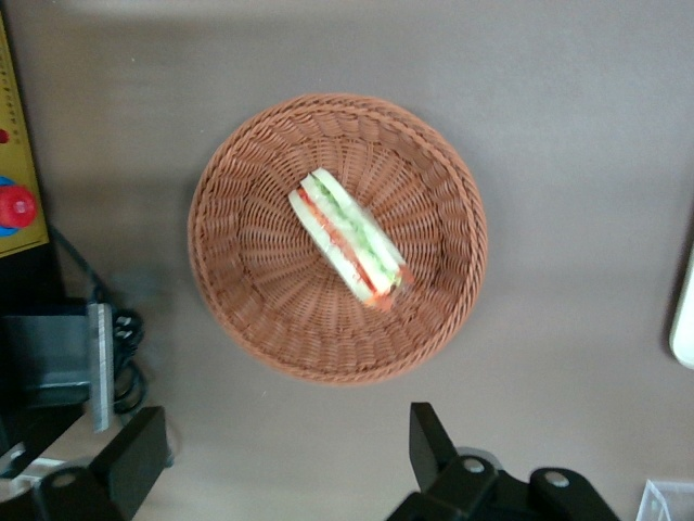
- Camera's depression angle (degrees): 73
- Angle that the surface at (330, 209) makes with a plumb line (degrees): 42
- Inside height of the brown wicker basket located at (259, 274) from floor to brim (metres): 0.044
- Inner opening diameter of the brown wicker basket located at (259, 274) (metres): 0.274
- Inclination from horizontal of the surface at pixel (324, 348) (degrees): 54
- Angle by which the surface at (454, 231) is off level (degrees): 66
